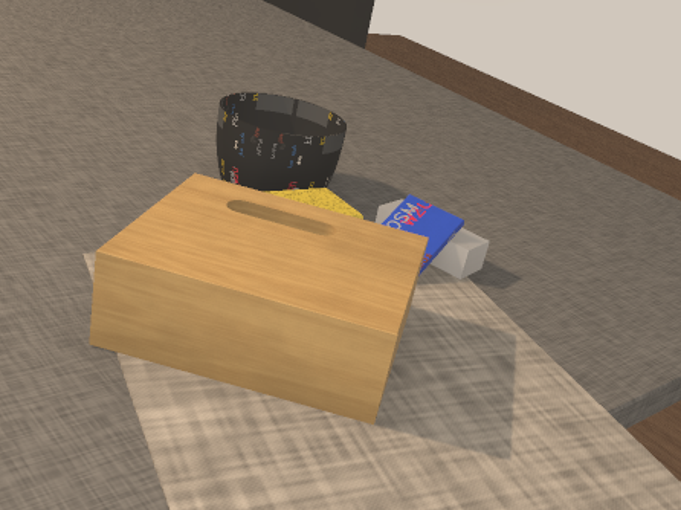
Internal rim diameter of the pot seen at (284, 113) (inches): 4.4 inches
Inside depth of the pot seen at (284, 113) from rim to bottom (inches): 2.5 inches
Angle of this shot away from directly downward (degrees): 65°
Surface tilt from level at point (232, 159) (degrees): 82°
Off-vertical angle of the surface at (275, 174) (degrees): 9°
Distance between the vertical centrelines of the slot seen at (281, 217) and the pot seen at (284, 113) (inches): 8.7 inches
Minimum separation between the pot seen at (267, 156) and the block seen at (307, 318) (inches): 4.7 inches
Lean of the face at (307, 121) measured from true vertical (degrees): 2°
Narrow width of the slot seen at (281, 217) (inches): 0.9 inches
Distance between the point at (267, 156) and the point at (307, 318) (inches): 11.2 inches
